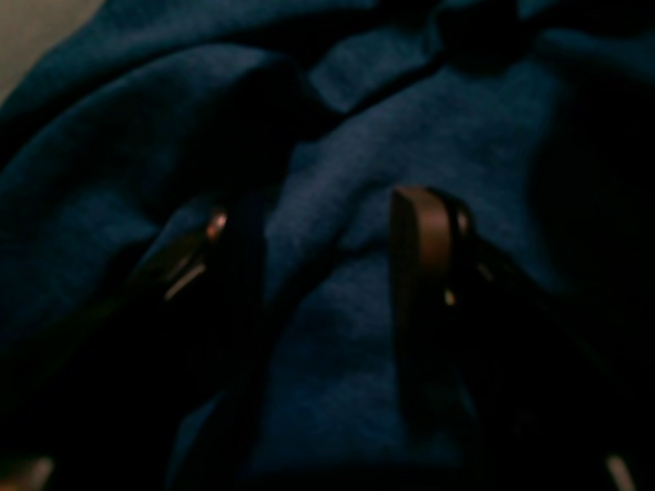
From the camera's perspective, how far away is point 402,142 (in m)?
0.11

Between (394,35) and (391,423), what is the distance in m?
0.12

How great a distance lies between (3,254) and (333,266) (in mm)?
92

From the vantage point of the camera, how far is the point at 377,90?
114 millimetres

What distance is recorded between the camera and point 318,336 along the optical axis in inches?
4.11

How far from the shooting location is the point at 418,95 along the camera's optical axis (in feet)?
0.37

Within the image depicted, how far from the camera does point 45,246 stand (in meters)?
0.11

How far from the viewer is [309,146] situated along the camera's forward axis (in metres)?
0.12

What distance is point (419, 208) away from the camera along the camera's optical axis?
82mm

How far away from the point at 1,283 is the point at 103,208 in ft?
0.11

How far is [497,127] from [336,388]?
90 millimetres

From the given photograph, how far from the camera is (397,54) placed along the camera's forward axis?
116mm

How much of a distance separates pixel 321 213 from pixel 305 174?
0.052 feet

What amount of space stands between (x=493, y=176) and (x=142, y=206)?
105 millimetres

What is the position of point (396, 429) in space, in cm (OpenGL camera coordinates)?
(1.8, -4.7, -9.3)

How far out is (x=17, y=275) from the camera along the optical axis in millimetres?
106

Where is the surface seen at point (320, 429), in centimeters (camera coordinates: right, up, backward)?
(-0.2, -4.9, -9.7)

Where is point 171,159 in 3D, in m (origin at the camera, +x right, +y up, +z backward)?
(-0.044, 0.024, -0.107)
